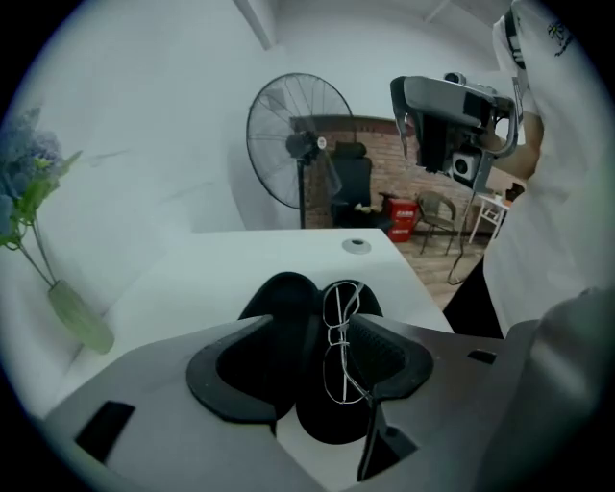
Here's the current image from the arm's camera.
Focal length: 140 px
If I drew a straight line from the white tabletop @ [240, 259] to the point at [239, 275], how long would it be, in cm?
About 5.2 centimeters.
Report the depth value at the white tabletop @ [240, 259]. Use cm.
About 30.5 centimeters.
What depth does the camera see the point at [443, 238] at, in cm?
About 171.9 centimeters.
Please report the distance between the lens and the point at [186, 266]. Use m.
About 0.283 meters.
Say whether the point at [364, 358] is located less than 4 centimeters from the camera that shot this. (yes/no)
No.
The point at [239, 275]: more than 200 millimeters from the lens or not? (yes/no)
Yes.
